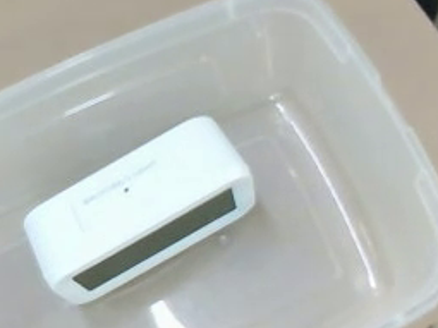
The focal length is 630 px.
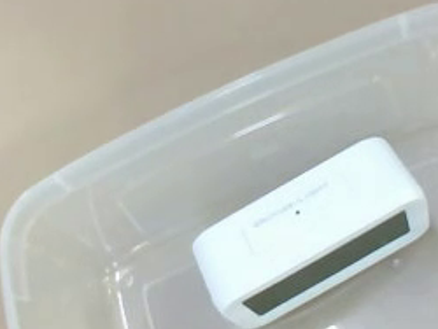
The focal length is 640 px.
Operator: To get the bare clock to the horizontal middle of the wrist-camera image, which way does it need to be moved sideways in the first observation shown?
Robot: right
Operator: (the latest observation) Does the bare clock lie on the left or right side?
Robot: right
